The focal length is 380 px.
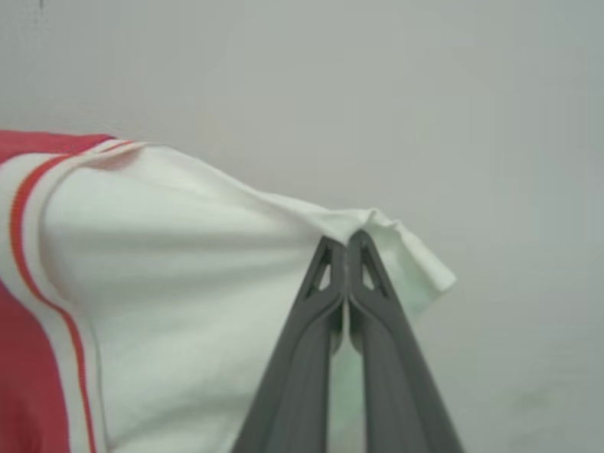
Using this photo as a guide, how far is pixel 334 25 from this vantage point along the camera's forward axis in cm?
28.2

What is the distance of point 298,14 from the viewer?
28.4 centimetres

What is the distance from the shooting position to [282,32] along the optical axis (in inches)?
11.44

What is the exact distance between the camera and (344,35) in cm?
28.4

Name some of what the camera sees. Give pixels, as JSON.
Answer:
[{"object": "garment", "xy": [175, 254]}]
